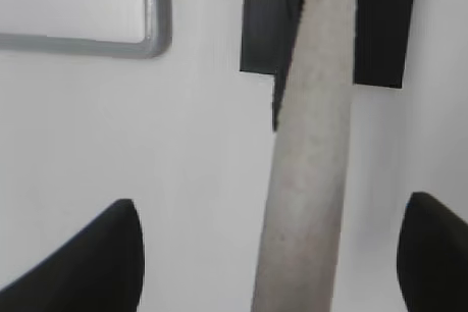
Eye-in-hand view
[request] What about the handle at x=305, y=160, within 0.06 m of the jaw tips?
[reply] Yes
